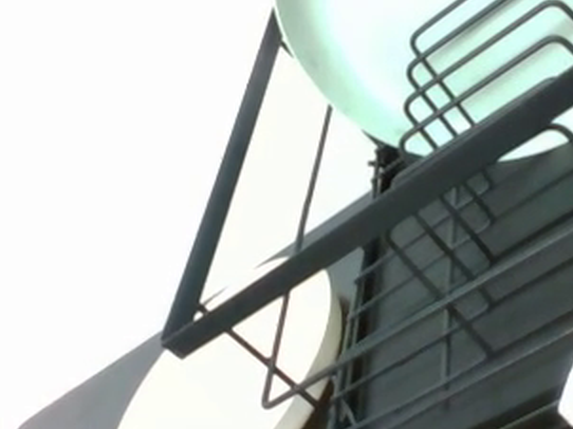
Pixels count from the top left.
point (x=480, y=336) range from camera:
525 millimetres
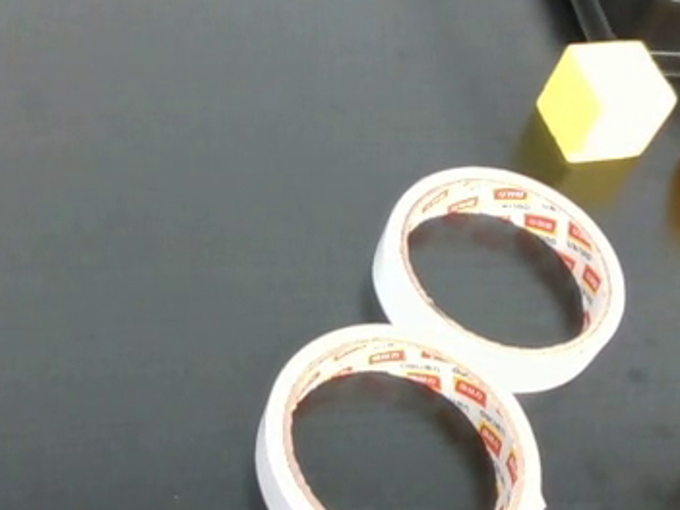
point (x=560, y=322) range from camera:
460 millimetres
